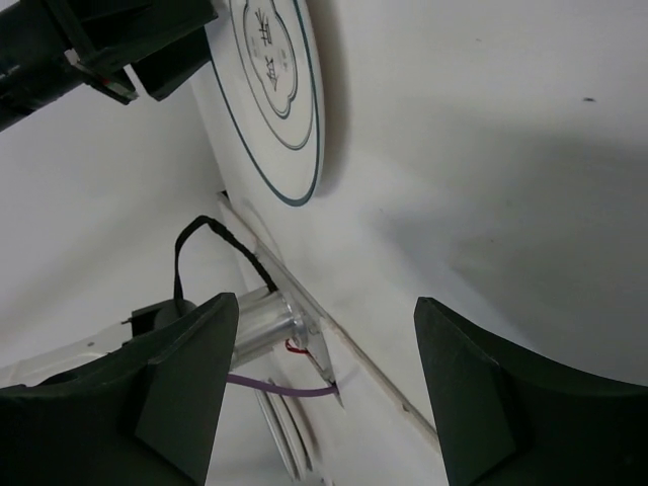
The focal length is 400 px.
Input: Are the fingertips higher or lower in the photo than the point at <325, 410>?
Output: Higher.
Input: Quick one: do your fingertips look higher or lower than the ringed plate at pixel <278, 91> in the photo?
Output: Lower.
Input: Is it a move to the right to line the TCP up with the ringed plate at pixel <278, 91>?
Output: Nope.
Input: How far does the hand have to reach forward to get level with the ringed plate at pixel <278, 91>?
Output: 16.1 cm.
